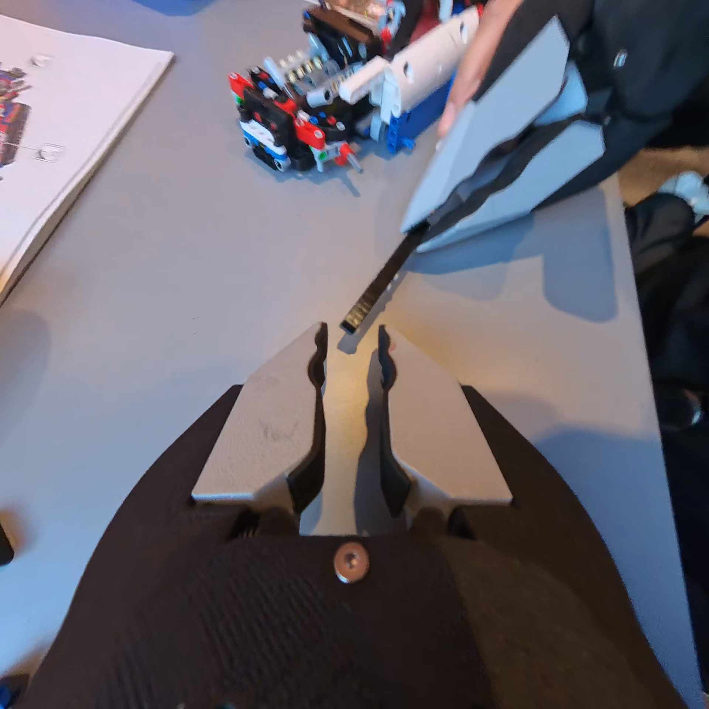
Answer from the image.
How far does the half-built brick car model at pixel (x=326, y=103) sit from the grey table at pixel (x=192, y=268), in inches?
About 5 in, straight-line.
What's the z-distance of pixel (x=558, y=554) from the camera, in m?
Roughly 0.05 m from the viewpoint.
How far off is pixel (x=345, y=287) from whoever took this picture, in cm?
18 cm.
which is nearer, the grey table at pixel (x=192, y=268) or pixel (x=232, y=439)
I'd say pixel (x=232, y=439).
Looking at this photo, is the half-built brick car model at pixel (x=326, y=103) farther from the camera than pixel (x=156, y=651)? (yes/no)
yes
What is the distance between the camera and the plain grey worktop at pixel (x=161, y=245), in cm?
The camera is 19 cm from the plain grey worktop at pixel (x=161, y=245).
